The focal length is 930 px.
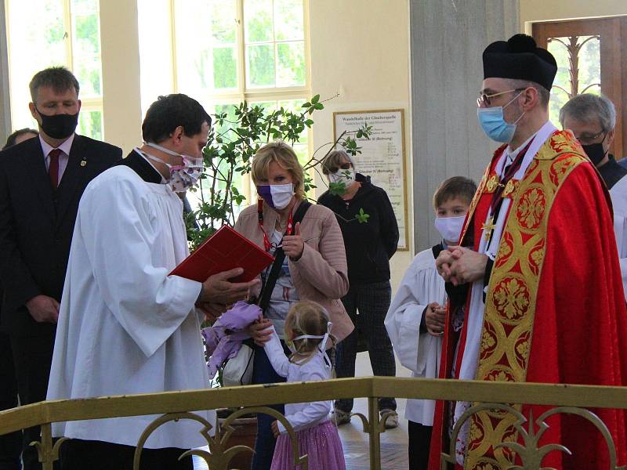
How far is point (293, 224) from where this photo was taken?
13.8 feet

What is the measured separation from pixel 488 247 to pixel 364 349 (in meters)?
3.49

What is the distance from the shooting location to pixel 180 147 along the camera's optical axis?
324cm

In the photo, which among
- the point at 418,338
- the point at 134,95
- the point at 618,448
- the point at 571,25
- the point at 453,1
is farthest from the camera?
the point at 134,95

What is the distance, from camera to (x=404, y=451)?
5.54m

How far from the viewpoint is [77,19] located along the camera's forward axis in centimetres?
1216

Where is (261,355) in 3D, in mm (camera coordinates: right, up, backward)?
(-229, -528, -4062)

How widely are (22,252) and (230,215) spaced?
1.75 m

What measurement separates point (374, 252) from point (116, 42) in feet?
19.5

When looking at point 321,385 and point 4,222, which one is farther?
point 4,222

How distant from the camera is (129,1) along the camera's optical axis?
11219 millimetres

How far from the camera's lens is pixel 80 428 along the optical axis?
2973 mm

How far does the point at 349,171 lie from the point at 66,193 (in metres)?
2.46

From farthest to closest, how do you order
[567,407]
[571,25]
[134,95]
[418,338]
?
[134,95], [571,25], [418,338], [567,407]

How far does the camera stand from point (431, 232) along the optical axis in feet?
19.2

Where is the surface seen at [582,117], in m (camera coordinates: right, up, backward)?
(1.24, 0.54, -4.27)

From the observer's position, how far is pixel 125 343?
3033 millimetres

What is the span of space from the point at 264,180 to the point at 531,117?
1.39m

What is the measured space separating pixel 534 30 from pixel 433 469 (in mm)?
6901

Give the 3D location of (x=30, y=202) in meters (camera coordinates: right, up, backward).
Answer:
(-1.26, 0.15, -4.14)

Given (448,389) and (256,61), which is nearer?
(448,389)

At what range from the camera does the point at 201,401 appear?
2.47 meters

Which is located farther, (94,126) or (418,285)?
(94,126)
